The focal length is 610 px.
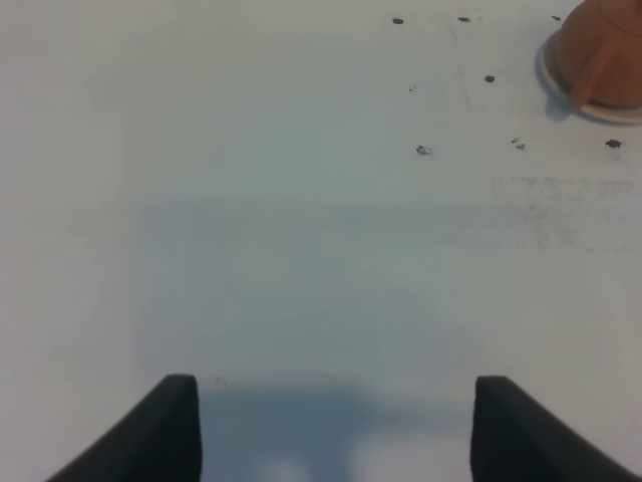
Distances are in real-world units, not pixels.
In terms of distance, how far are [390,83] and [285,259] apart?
0.17 m

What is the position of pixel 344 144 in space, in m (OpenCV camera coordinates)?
(0.013, -0.070, 0.426)

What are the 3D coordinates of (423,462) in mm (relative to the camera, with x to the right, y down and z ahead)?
(50, 112, 315)

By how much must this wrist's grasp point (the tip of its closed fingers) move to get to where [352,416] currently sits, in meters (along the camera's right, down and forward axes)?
(0.010, 0.061, 0.201)

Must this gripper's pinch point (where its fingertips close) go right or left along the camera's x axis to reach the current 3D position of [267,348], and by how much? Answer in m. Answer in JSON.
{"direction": "left", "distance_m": 0.037}

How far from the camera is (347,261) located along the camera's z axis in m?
0.38

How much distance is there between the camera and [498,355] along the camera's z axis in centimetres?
34.8

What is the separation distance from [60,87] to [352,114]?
209mm

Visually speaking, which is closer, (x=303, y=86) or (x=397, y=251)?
(x=397, y=251)

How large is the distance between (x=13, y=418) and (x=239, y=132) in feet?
0.73

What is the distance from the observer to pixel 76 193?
39.1 cm

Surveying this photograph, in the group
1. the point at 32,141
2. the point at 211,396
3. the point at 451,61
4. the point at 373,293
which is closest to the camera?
the point at 211,396

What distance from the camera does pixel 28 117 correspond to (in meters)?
0.42

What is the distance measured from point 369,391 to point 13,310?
204 mm

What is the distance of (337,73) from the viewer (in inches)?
18.19

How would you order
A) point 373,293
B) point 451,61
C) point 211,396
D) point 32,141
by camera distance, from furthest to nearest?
1. point 451,61
2. point 32,141
3. point 373,293
4. point 211,396

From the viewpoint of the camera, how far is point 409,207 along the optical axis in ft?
1.31

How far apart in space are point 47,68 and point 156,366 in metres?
0.25

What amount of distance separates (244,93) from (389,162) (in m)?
0.12

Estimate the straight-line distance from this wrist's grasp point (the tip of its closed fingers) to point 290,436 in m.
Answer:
0.21

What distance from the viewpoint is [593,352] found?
1.157ft

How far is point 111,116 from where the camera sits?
42.6 cm

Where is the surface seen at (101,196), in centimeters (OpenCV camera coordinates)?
(-14.3, -3.1, 39.0)

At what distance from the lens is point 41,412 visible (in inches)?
12.46

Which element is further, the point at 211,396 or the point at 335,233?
the point at 335,233

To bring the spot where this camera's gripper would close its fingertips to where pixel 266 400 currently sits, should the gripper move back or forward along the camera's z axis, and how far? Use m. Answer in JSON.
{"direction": "forward", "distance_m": 0.203}
